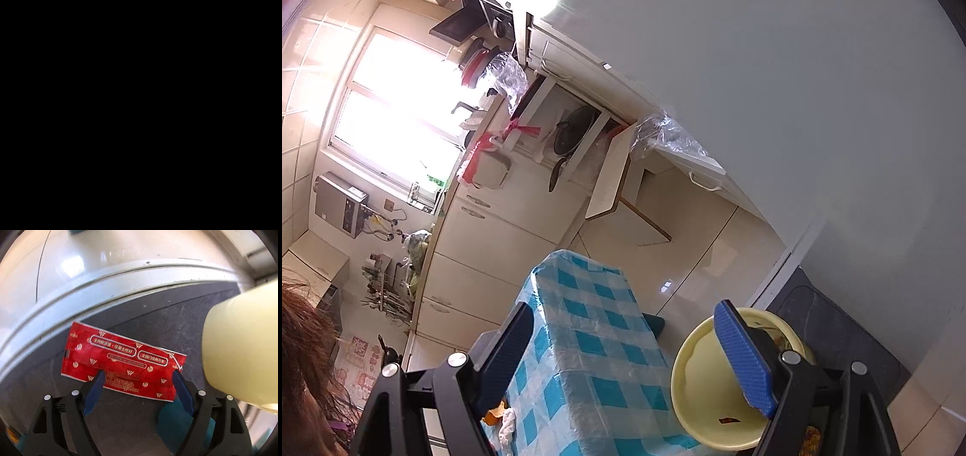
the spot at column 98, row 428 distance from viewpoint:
5 inches
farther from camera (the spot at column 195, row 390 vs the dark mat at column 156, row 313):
The dark mat at column 156, row 313
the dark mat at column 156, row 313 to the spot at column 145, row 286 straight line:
2 inches
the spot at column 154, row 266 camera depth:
6 inches
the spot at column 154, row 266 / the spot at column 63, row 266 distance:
7 inches
